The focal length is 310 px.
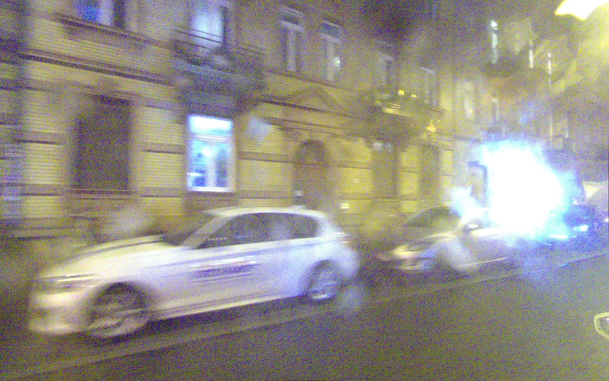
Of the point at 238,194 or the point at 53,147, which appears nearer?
the point at 53,147

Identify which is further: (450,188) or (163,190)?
(450,188)

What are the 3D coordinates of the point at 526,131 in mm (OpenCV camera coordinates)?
(12301, -3268, 17468)

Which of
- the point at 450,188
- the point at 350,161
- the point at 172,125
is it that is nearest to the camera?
the point at 172,125

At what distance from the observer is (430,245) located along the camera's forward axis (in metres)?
6.03

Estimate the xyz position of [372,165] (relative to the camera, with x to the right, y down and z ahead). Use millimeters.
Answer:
(2433, -973, 11553)

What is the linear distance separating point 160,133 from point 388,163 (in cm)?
811

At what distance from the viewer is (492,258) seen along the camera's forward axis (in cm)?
694

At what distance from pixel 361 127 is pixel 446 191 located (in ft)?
17.4

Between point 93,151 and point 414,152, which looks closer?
point 93,151

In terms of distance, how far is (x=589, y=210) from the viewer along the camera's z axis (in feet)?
33.8

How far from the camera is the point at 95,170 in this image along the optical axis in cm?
723

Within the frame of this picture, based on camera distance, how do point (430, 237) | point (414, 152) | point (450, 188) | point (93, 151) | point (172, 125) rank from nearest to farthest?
point (430, 237), point (93, 151), point (172, 125), point (414, 152), point (450, 188)

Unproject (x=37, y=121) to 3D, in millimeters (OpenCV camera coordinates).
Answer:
(-5694, -1446, 6608)

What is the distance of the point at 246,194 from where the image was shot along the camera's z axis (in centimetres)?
894

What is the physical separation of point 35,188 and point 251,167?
15.9ft

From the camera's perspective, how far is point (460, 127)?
14.3m

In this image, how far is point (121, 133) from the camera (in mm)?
7557

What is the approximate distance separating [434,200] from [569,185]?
14.0 m

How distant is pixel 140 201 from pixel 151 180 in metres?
0.56

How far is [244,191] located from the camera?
8878 millimetres

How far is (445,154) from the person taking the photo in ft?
44.9

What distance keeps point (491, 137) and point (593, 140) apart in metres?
14.6
